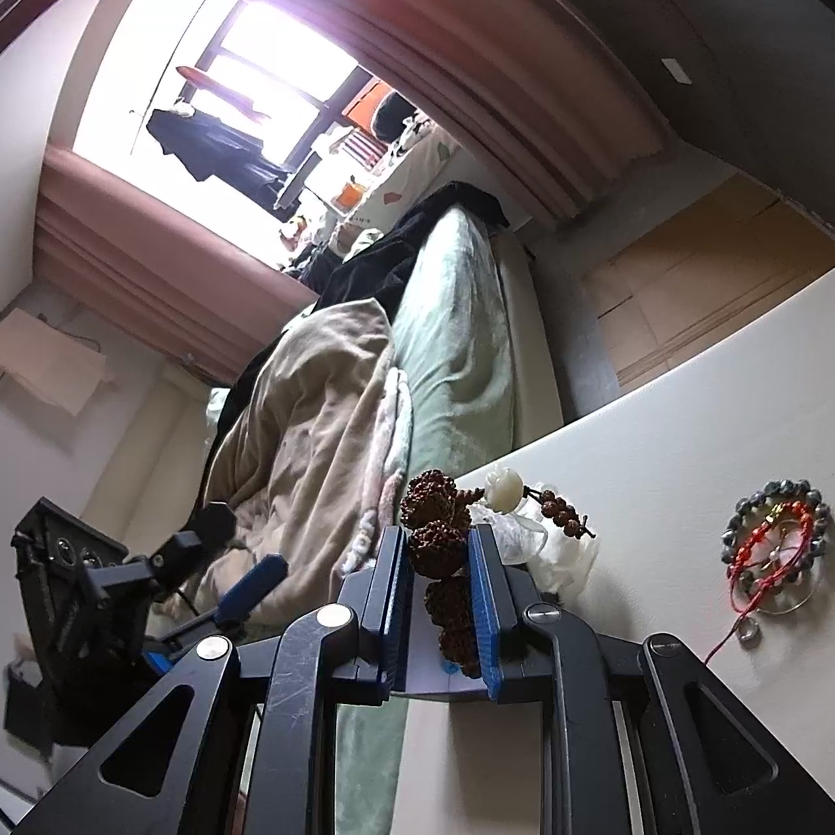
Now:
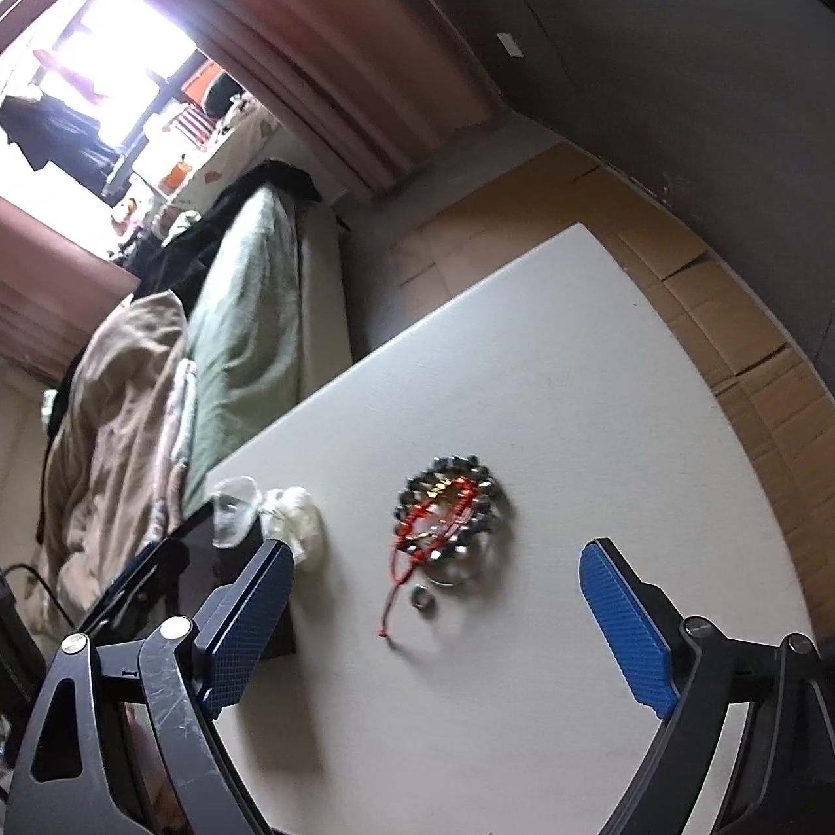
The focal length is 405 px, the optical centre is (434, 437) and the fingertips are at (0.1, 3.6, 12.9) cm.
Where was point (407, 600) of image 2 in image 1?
[734, 632]
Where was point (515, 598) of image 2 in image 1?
out of view
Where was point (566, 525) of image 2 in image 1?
out of view
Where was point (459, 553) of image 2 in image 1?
[797, 579]
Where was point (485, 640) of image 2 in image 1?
[813, 669]
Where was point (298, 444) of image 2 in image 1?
[578, 461]
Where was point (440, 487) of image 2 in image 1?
[776, 511]
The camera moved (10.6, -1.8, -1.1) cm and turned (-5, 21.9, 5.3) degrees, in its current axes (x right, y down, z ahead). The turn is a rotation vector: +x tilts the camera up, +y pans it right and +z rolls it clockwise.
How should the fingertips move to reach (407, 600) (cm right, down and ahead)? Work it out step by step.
Match in image 1: (734, 632)
Lens distortion: too large to triangulate
Estimated depth ≈ 21.1 cm
Right of the camera ≈ -1.5 cm
Down from the camera ≈ 9.1 cm
Offset = (right, down, depth) - fingertips = (-1.5, 9.1, 21.1) - (0.1, 3.6, 12.9) = (-1.6, 5.5, 8.2) cm
Between the fingers? no
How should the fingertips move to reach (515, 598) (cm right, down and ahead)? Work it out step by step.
Match in image 1: out of view, so can't triangulate
Estimated depth ≈ 17.9 cm
Right of the camera ≈ 3.9 cm
Down from the camera ≈ 7.7 cm
Offset = (right, down, depth) - fingertips = (3.9, 7.7, 17.9) - (0.1, 3.6, 12.9) = (3.8, 4.1, 5.0) cm
Between the fingers? no
